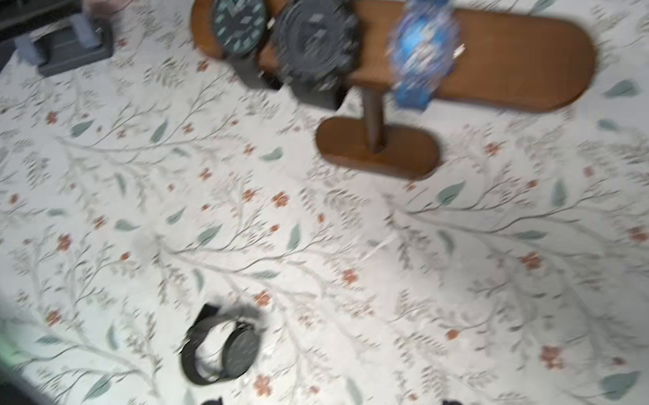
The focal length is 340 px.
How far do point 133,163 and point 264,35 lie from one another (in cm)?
26.4

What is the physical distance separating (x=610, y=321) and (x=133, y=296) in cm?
45.0

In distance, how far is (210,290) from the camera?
1.115ft

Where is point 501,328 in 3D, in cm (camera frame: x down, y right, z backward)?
(10.4, 15.5, -28.1)

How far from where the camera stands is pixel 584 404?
0.831 ft

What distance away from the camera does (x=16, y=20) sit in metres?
0.166

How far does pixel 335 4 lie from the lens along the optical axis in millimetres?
199

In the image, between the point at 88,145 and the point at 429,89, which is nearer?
the point at 429,89

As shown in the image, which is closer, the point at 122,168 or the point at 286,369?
the point at 286,369

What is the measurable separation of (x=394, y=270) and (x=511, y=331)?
4.39 inches

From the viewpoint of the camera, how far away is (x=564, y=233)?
296mm

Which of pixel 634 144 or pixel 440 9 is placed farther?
pixel 634 144

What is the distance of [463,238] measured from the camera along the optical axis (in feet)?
1.019

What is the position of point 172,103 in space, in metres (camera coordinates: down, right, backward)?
(-0.109, -0.182, -0.419)

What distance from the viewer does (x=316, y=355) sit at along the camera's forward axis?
302mm

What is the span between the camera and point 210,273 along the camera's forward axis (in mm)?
345

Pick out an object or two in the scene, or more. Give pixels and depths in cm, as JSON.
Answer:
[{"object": "dark wooden stand", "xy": [518, 66], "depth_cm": 18.9}, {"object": "loose black watch", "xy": [223, 350], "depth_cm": 27.8}, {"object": "blue watch", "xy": [424, 46], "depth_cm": 18.7}]

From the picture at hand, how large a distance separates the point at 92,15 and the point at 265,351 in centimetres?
47.8
